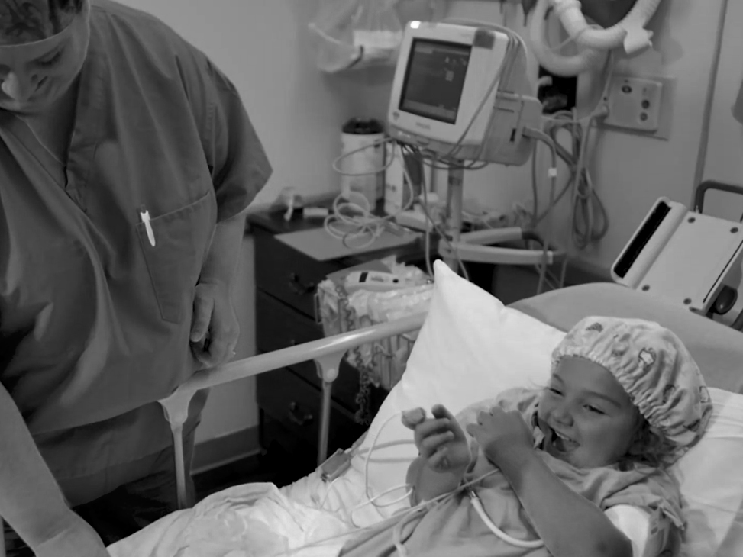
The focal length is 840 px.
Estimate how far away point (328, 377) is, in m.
1.463
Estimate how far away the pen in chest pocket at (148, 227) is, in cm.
105.8
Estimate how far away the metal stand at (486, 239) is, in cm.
201.6
